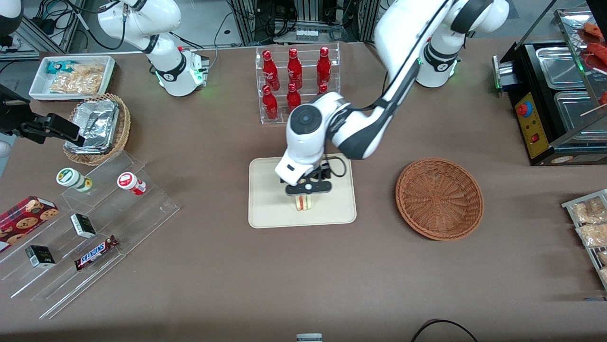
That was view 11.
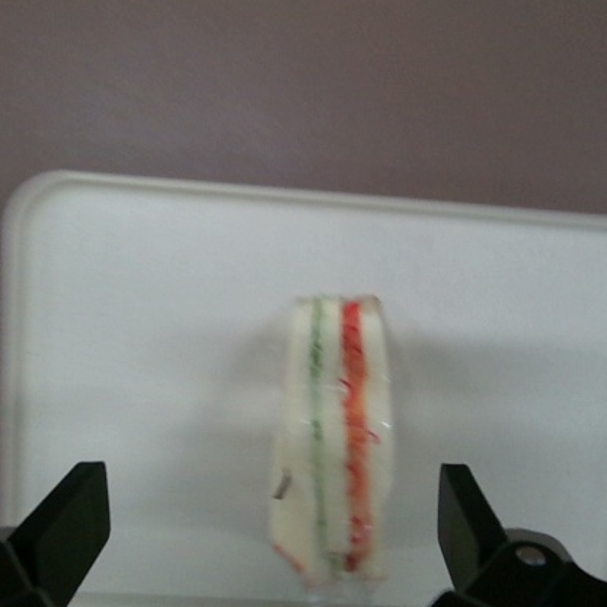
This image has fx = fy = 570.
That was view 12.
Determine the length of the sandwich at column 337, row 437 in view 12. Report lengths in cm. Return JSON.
{"value_cm": 14.7}
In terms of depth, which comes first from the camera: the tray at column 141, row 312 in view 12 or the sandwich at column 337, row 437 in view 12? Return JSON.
{"value": "sandwich"}
